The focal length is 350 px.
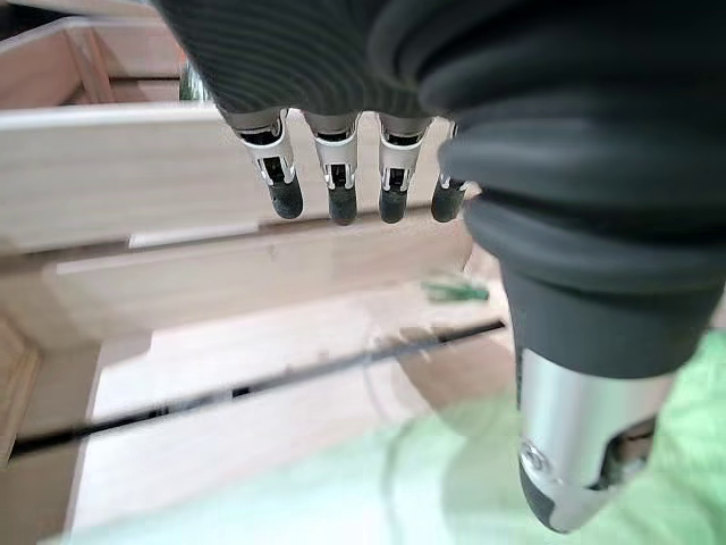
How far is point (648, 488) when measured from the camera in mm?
190

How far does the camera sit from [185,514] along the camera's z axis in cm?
17.1

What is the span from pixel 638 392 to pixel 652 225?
0.032 metres

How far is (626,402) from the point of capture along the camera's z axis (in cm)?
6.4

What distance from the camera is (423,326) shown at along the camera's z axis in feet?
0.944

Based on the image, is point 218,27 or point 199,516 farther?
point 199,516

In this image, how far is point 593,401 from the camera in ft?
0.216

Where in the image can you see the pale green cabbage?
[374, 488]

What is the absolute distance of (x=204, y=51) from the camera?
0.247 ft

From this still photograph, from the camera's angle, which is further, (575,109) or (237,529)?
(237,529)

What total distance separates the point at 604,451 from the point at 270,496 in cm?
16.1

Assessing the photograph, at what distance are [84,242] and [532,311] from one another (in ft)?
0.908

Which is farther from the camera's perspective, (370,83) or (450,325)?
(450,325)

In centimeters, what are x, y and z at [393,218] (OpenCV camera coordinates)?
(1.2, -4.0, 19.0)

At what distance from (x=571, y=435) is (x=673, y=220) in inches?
1.80

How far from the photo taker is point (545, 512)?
0.284 feet

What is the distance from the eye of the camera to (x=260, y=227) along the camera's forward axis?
26.6 cm

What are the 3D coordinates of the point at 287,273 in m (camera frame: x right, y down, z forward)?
(-0.070, -0.017, 0.299)
